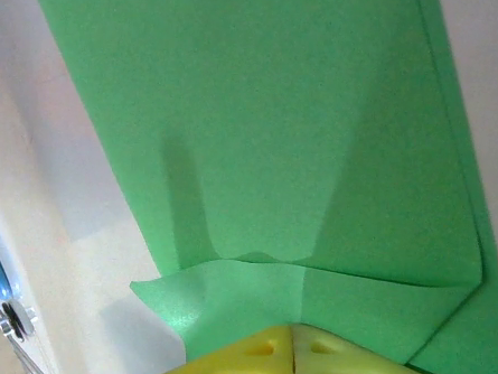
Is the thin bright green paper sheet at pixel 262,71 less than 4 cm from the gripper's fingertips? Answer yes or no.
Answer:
No
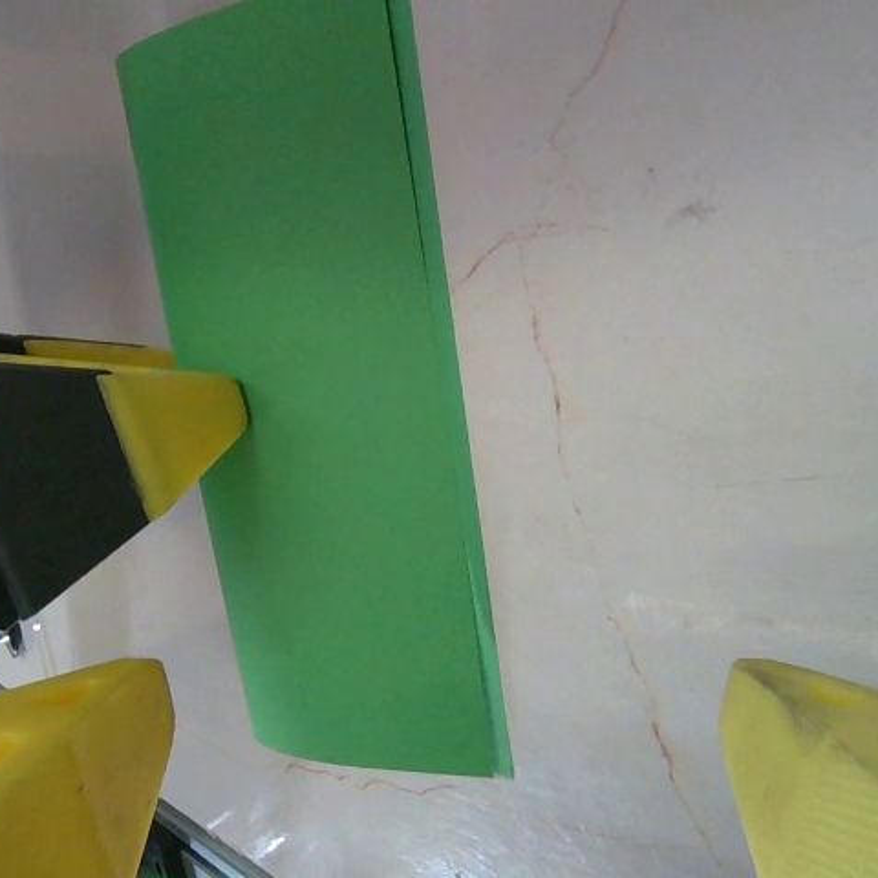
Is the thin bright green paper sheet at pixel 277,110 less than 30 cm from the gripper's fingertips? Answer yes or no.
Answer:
Yes
